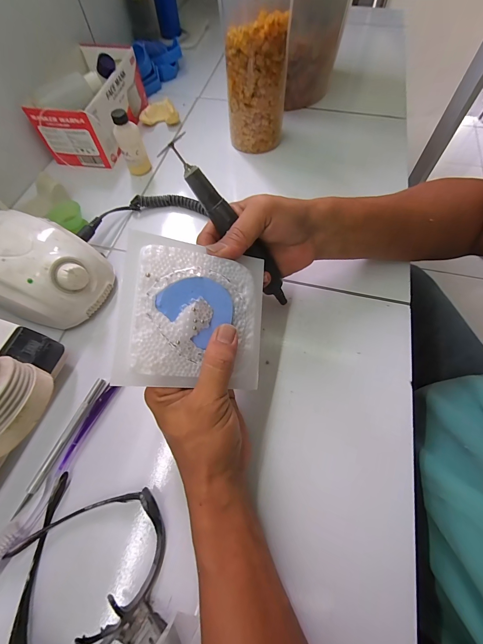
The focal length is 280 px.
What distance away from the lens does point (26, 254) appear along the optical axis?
29.6 cm

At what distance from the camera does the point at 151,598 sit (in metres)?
0.232

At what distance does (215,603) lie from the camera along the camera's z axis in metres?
0.188

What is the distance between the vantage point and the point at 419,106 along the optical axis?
3.987ft

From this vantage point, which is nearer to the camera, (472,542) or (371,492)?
(472,542)

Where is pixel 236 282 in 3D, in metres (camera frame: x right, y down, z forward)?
(-0.004, -0.035, 0.251)

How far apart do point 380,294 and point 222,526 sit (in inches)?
11.81

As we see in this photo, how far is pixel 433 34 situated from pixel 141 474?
5.572ft

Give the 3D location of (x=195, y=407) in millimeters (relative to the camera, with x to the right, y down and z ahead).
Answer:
(-35, 65, 215)

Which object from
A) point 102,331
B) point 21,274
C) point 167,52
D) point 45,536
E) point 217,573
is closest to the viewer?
point 217,573

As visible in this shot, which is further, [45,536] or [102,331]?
[102,331]

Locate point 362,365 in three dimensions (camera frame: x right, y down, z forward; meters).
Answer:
(0.134, 0.048, 0.310)

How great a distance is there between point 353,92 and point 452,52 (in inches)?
41.45

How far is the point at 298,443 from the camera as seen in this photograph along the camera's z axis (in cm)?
27.5

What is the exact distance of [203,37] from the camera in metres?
0.711

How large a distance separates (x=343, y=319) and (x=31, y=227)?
0.369 m

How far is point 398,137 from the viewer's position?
0.512 metres

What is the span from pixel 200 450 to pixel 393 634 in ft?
0.694

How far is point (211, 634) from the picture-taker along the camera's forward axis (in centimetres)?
18.4

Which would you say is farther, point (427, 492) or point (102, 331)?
point (102, 331)

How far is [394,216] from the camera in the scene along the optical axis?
304mm

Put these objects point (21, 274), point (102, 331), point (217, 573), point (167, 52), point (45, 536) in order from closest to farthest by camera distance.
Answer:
point (217, 573) < point (45, 536) < point (21, 274) < point (102, 331) < point (167, 52)

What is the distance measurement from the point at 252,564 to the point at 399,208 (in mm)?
353
